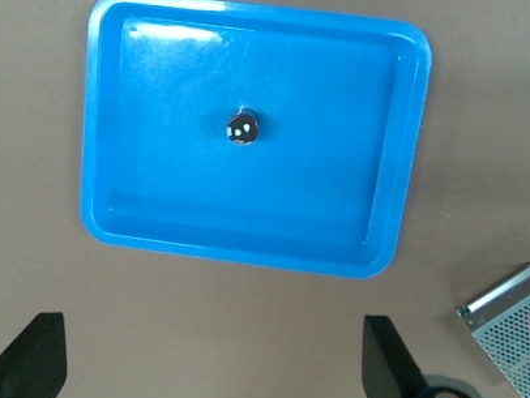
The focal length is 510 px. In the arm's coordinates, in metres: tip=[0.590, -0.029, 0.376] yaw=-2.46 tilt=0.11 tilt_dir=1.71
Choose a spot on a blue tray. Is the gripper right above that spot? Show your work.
Blue tray: at (307, 197)
Going straight down, the gripper lands at: (255, 145)
Gap right in the picture ≈ 0.054 m
Gap up in the picture ≈ -0.058 m
Picture right, in the arm's axes = (cos(yaw), sin(yaw)) = (cos(-2.46), sin(-2.46)) = (-0.777, -0.630)
Picture up, in the arm's axes = (-sin(yaw), cos(yaw)) = (0.630, -0.777)
Move = gap right × picture right + gap up × picture up = 0.054 × (-0.777, -0.630) + (-0.058) × (0.630, -0.777) = (-0.078, 0.011) m
Goal = tip + move = (0.590, -0.029) + (-0.078, 0.011) = (0.512, -0.018) m
Distance to move = √((-0.078)² + 0.011²) = 0.079 m
Lined up (within 0.02 m)? 0.079 ≥ 0.02, so no
